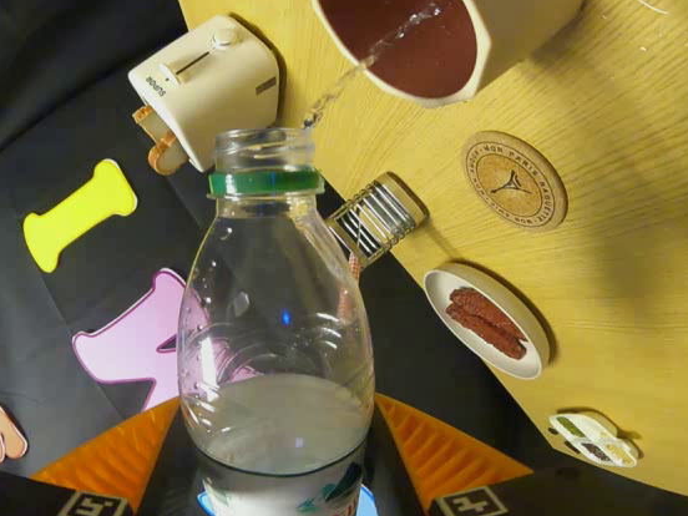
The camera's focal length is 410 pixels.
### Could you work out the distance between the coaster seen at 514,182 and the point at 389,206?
~16.7 cm

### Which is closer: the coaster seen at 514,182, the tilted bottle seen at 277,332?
It looks like the tilted bottle is nearer.

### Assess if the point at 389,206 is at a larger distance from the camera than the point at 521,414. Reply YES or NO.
NO

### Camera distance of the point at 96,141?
Close to 74.5 cm.

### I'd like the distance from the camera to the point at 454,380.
Its depth is about 65.7 cm.

